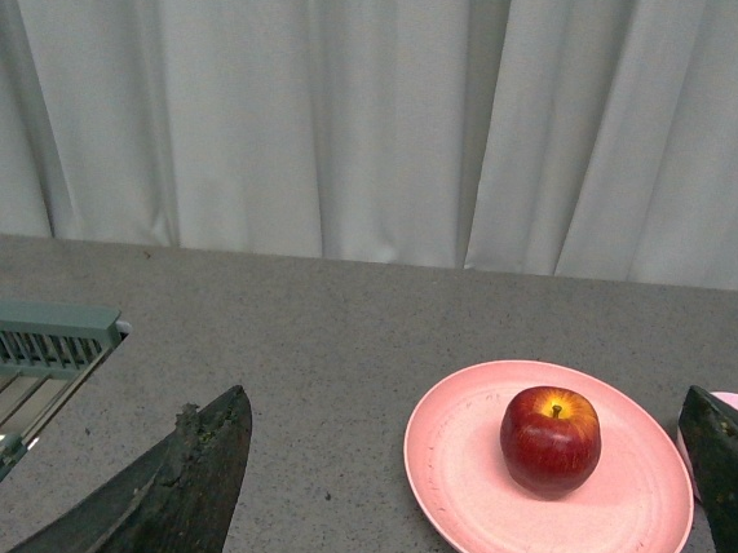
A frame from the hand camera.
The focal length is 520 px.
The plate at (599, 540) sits 38 cm from the camera.
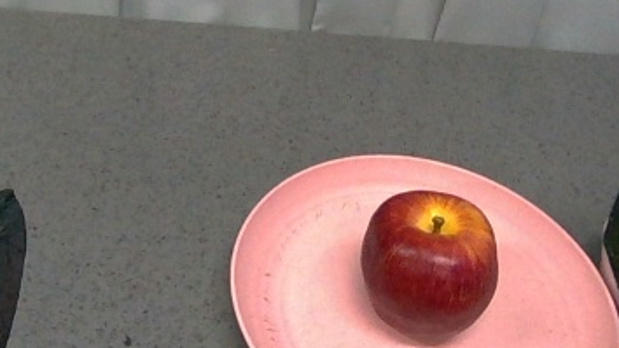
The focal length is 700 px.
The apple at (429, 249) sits 38 cm from the camera.
